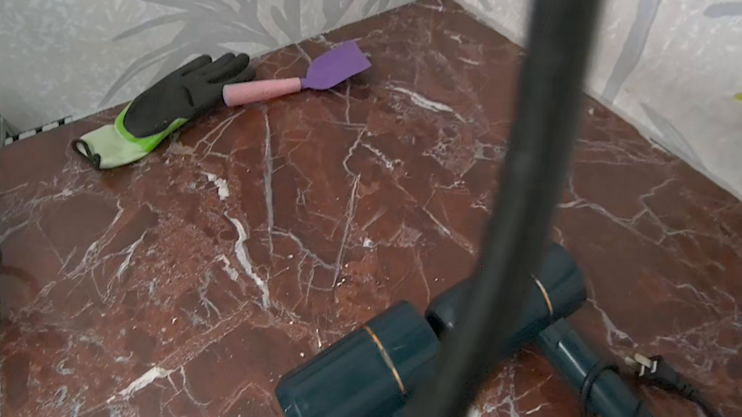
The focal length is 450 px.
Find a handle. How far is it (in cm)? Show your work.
Position in the image: (256, 90)
Edge pixels: (223, 96), (300, 85)
Span in the image = sqrt((300 - 223)**2 + (96 - 85)**2) = 78 px
Physical span ~ 10.3 cm
Distance = focal length * physical span / span in the image = 450 * 10.3 / 78 = 59.4 cm
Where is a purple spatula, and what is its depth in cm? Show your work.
Position in the image: (344, 62)
Edge pixels: (227, 104), (364, 56)
Span in the image = sqrt((364 - 227)**2 + (104 - 56)**2) = 145 px
Physical span ~ 19.7 cm
Distance = focal length * physical span / span in the image = 450 * 19.7 / 145 = 61.1 cm
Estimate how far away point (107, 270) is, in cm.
45.0
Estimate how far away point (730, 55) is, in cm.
45.7
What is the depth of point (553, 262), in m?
0.36
